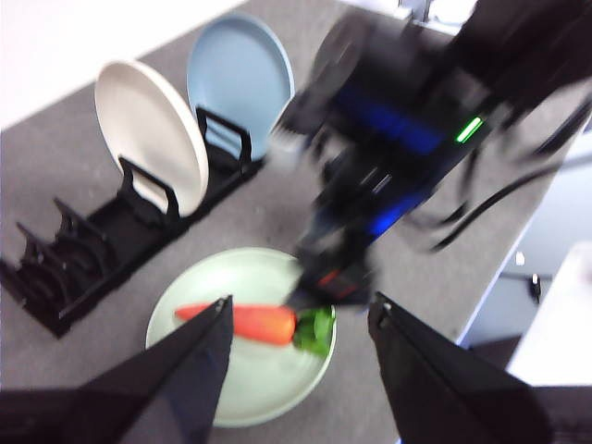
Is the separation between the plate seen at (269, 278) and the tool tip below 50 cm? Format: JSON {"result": true}
